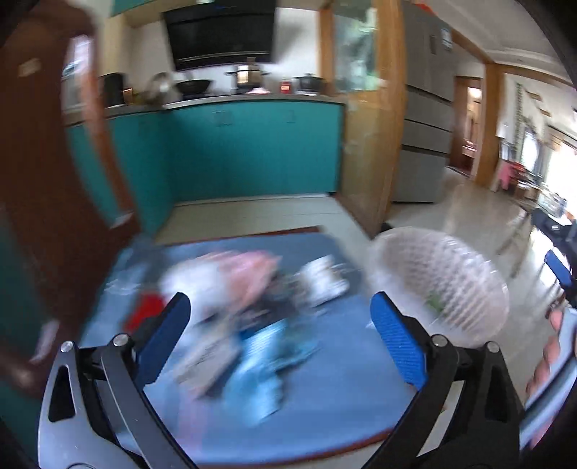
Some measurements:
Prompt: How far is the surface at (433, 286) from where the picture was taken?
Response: 41 cm

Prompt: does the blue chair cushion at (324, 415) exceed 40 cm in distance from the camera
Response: no

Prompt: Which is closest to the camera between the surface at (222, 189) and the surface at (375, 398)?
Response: the surface at (375, 398)

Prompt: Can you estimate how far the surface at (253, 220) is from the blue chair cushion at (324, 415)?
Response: 130 cm

